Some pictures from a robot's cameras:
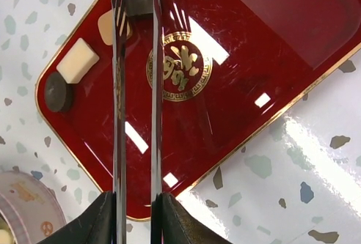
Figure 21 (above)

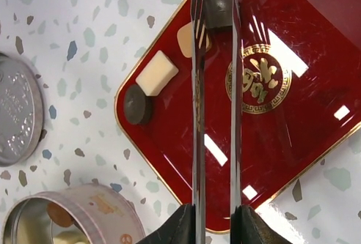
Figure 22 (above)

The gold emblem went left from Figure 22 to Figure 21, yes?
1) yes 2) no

1

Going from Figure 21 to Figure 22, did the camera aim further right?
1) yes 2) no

2

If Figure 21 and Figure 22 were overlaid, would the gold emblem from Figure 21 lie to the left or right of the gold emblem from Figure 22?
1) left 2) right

1

